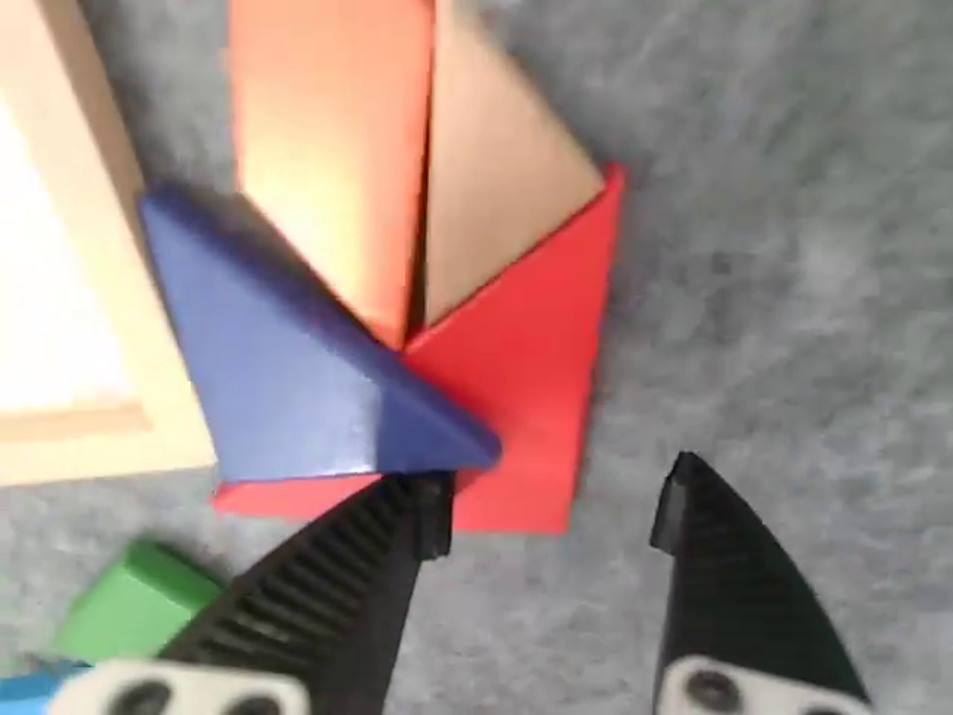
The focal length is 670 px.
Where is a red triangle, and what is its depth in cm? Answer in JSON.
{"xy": [514, 353], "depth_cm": 10.9}
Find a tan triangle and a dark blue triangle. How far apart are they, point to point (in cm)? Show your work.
Tan triangle: pixel (511, 175), depth: about 9.3 cm
Dark blue triangle: pixel (306, 398), depth: about 11.0 cm
Offset in the image plane: about 4.5 cm
Depth offset = 11.0 - 9.3 = 1.7 cm
Straight-line distance = sqrt(offset in the image plane^2 + depth offset^2) = sqrt(4.5^2 + 1.7^2) = 4.8 cm
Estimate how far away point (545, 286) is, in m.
0.102
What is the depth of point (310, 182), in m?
0.095
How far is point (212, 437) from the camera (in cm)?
11.8
